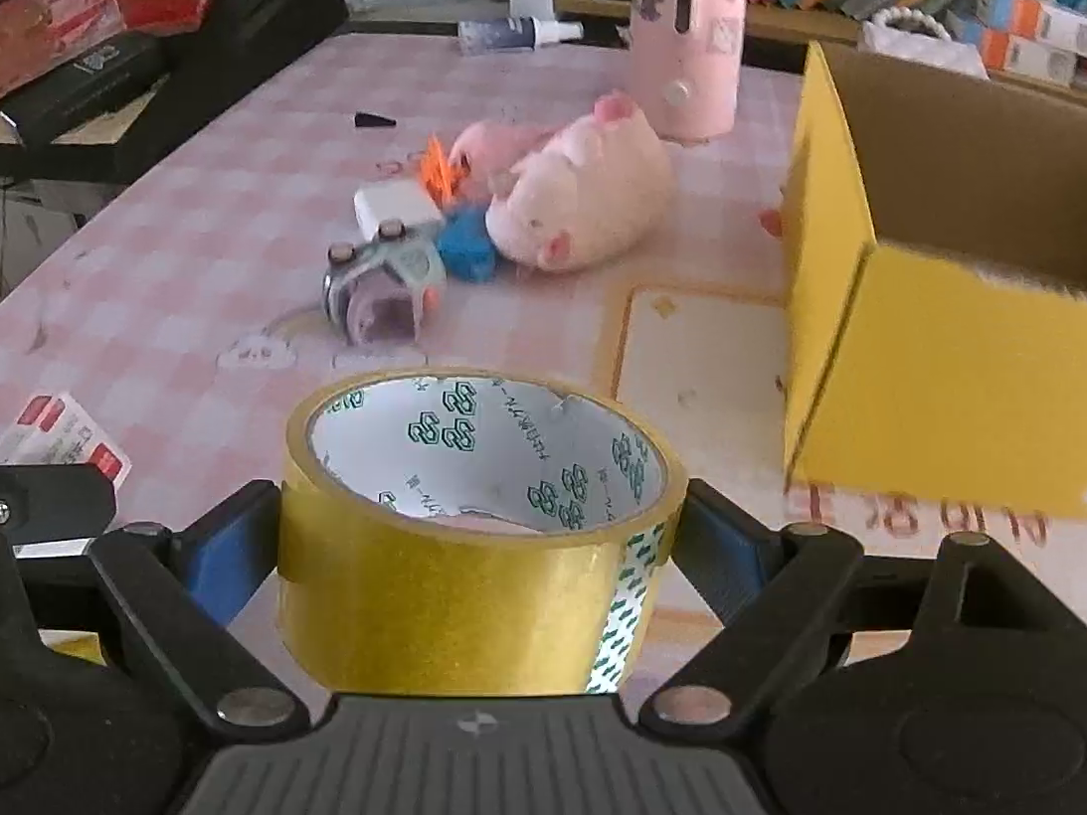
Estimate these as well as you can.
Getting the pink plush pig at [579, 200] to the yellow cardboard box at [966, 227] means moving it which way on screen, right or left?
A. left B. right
B.
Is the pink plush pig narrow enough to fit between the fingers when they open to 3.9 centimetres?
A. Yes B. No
B.
